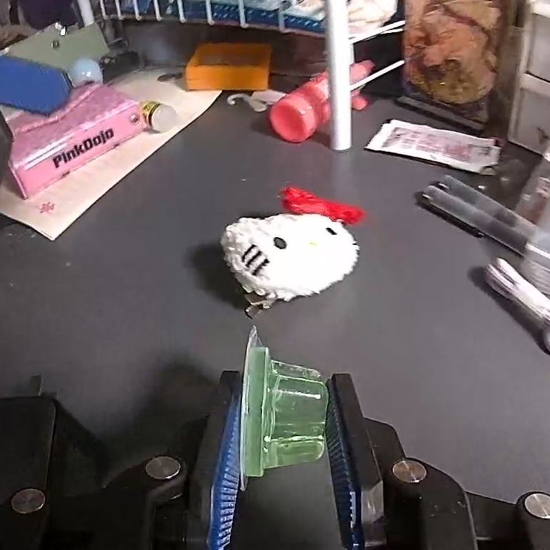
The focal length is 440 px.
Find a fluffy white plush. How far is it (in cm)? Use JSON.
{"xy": [285, 256], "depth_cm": 17.5}
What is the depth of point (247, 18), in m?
0.273
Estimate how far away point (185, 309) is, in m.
0.205
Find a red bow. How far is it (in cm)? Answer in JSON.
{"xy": [297, 202], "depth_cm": 20.0}
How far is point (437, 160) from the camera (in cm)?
25.9
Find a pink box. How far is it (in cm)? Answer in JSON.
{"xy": [98, 117], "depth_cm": 29.5}
